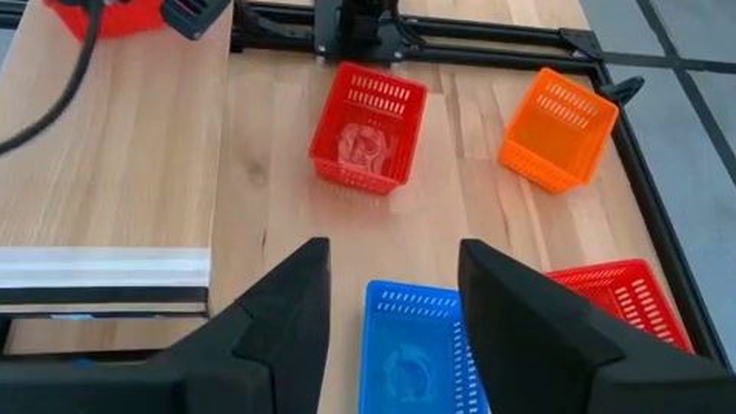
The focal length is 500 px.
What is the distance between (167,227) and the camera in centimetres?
37.2

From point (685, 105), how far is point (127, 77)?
212.1 centimetres

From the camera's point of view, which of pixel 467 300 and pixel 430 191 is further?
pixel 430 191

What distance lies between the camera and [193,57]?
1.483 ft

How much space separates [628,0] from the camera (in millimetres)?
2219

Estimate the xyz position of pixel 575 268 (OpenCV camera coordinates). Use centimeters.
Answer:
(22.1, 6.5, 54.6)

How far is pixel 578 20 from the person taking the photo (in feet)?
2.667

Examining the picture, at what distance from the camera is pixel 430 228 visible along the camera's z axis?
0.591 m

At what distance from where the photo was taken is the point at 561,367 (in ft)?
0.212

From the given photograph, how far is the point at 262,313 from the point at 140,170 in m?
0.362

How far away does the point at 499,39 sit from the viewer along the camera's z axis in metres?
0.746

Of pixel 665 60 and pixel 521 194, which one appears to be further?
pixel 665 60

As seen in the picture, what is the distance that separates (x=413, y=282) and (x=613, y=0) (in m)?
2.189

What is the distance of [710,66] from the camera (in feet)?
6.846

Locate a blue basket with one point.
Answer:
(413, 362)

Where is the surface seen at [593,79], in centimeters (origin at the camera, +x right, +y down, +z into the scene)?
(33.6, -19.1, 74.4)

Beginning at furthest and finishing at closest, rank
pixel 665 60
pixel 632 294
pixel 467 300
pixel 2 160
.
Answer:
pixel 665 60
pixel 632 294
pixel 2 160
pixel 467 300

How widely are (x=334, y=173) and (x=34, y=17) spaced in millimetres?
336
